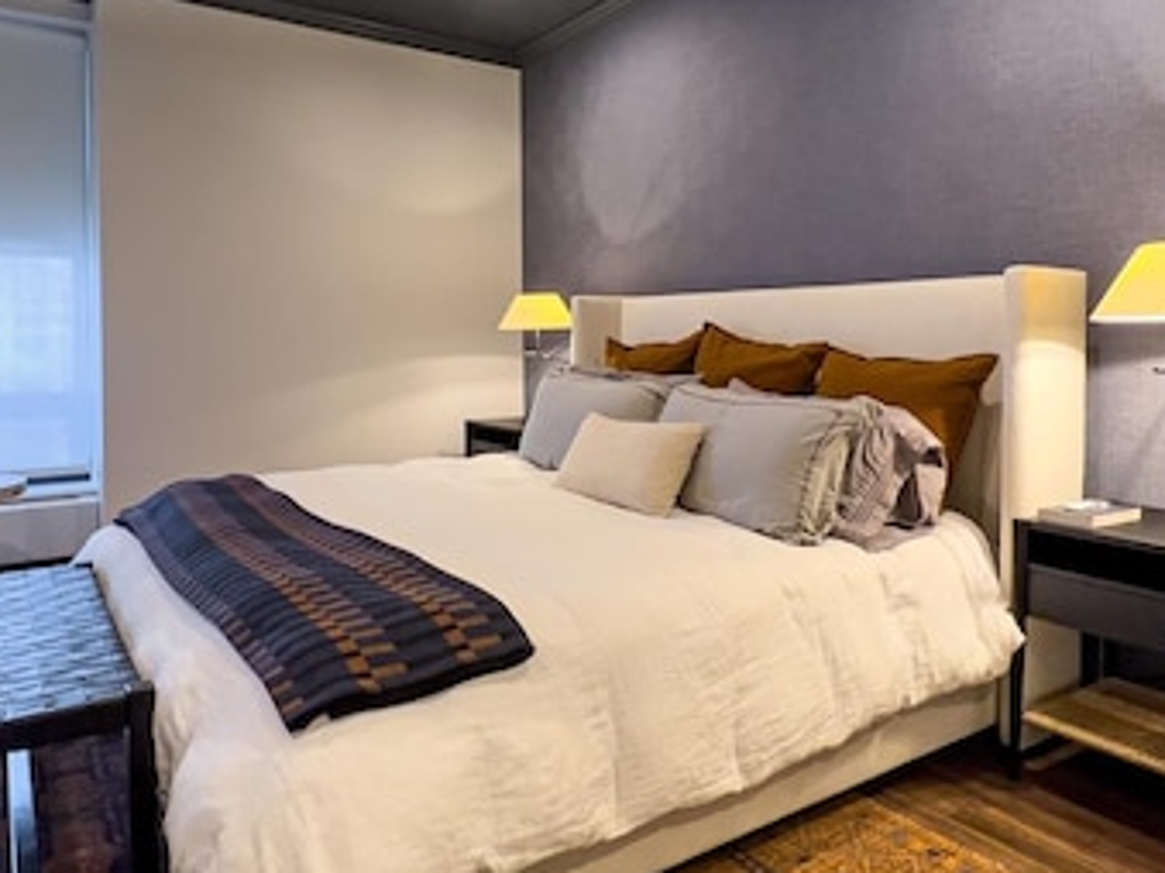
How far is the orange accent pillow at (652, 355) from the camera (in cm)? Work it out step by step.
Opposite edges: (604, 360), (699, 351)
True span ≈ 37.8 cm
Span in the image = √((699 − 604)² + (360 − 351)²) = 95 px
Focal length ≈ 890 px
Depth = focal length × true span ÷ span in the image = 890 × 37.8 ÷ 95 = 354.1 cm
